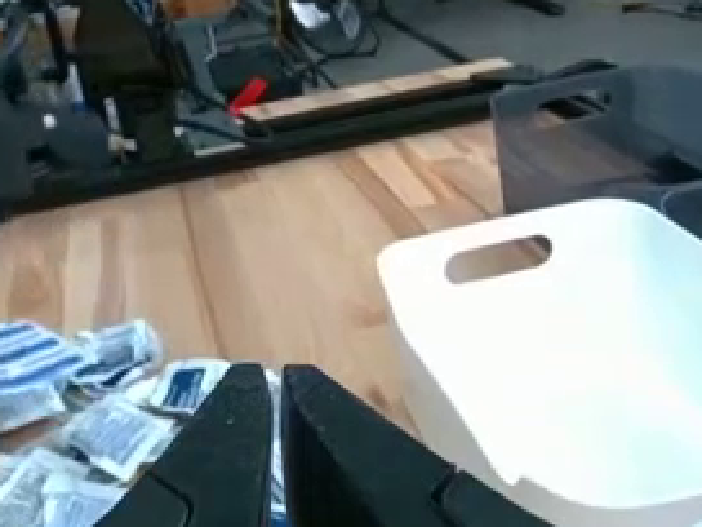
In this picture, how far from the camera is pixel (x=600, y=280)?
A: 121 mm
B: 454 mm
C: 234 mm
B
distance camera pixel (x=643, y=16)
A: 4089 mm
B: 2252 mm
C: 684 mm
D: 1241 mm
A
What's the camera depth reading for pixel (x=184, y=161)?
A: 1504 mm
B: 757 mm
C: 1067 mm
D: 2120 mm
B
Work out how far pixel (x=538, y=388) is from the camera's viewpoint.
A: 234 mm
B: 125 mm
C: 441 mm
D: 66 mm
C
